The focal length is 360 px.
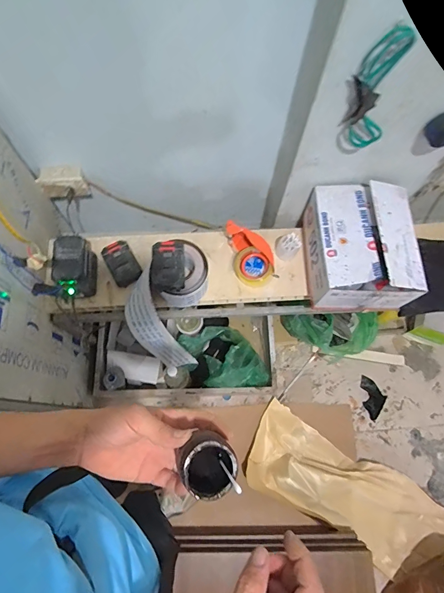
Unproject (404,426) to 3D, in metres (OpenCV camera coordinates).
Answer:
(0.692, 0.493, 1.374)

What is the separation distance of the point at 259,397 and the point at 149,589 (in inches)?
36.95

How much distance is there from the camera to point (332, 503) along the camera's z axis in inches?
49.55

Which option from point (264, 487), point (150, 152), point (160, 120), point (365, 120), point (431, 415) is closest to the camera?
point (365, 120)

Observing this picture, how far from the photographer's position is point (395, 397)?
1.411 m

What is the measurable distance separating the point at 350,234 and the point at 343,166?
0.530 feet

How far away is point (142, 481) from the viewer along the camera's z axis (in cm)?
40.2

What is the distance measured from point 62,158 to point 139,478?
83.0 centimetres

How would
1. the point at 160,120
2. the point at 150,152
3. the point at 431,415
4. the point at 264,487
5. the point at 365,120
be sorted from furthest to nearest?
the point at 431,415, the point at 264,487, the point at 150,152, the point at 160,120, the point at 365,120

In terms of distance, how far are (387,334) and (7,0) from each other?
1507 mm

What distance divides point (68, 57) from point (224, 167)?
442 millimetres

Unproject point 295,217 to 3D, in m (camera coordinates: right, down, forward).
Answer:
(0.211, -0.226, 1.044)

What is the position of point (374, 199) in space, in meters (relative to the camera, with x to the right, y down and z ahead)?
(0.356, -0.226, 0.846)

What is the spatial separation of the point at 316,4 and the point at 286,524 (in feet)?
4.627

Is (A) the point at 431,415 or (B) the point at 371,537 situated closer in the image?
(B) the point at 371,537

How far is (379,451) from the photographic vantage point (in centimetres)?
132.7

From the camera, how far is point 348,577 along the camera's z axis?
3.467 ft

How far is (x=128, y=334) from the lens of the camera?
1420 mm

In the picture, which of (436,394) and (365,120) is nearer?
(365,120)

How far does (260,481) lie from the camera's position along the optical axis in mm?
1235

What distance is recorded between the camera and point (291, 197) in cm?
95.3

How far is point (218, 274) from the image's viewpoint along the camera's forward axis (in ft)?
3.212

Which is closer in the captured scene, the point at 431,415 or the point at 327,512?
the point at 327,512
